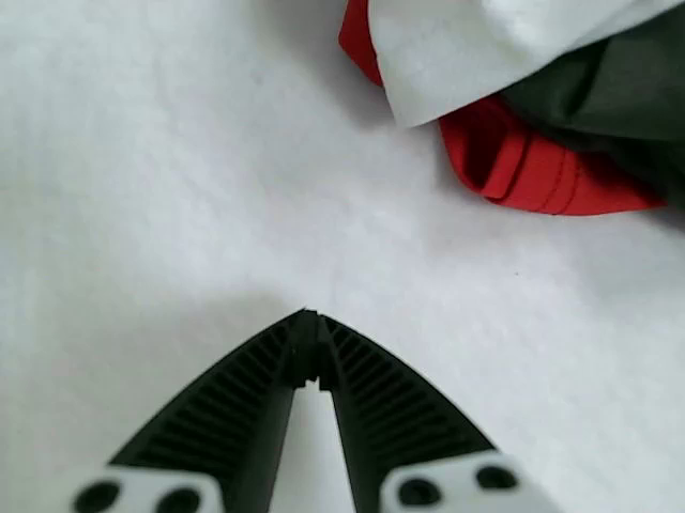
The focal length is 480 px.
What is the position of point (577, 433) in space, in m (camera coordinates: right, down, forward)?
(0.065, 0.049, 0.135)

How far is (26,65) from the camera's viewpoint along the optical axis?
15.8 cm

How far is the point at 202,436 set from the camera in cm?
8.8

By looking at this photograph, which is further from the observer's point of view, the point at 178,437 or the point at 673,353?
the point at 673,353

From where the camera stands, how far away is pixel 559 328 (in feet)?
0.456

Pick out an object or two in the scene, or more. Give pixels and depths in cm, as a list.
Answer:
- red shirt (524, 165): 12.8 cm

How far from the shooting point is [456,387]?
0.138 metres

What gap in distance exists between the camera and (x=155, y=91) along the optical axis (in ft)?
0.507

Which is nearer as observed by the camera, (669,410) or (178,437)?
(178,437)

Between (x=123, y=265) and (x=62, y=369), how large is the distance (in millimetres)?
35

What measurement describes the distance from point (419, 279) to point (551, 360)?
4.4 cm

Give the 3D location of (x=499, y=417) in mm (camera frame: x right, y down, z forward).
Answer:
(44, 45, 137)

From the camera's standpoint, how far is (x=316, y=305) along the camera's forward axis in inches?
5.66

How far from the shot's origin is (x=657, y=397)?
0.444ft

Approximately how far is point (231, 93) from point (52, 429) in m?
0.115

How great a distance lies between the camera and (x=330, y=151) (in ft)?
0.489

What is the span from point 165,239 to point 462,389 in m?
0.099
